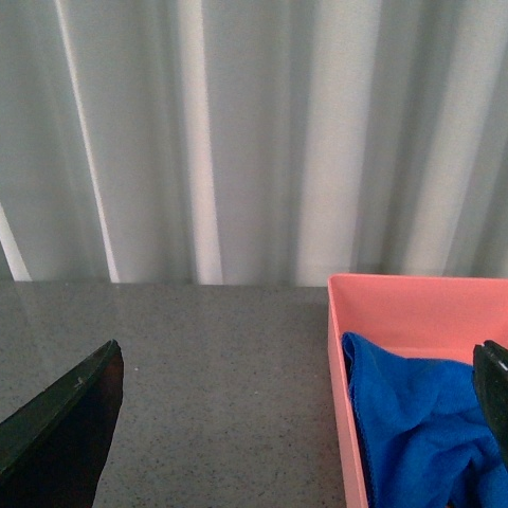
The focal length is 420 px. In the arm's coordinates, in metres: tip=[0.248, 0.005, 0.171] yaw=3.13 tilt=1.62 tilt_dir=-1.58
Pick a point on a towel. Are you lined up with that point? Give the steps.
Towel: at (414, 434)
Spot straight below the gripper: below the image
Gap right in the image ≈ 0.122 m
Gap up in the image ≈ 0.168 m
Image right, in the arm's axes = (cos(yaw), sin(yaw)) = (cos(3.13), sin(3.13)) = (-1.000, 0.012)
Image up, in the arm's axes = (-sin(yaw), cos(yaw)) = (-0.012, -1.000)
Move = gap right × image right + gap up × image up = 0.122 × (-1.000, 0.012) + 0.168 × (-0.012, -1.000) = (-0.124, -0.167) m
Target = tip + move = (0.248, 0.005) + (-0.124, -0.167) = (0.124, -0.162) m
Length of the move = √((-0.124)² + (-0.167)²) = 0.208 m
Lined up (within 0.02 m)? 0.208 ≥ 0.02, so no
